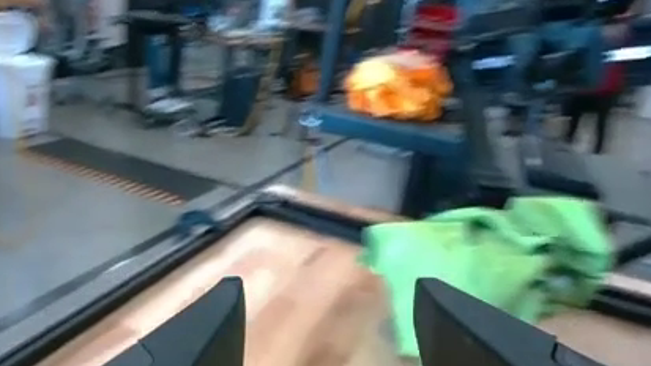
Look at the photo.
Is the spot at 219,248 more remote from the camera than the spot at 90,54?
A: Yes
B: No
B
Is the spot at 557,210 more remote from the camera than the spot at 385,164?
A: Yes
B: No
B
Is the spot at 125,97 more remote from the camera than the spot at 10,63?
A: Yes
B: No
A
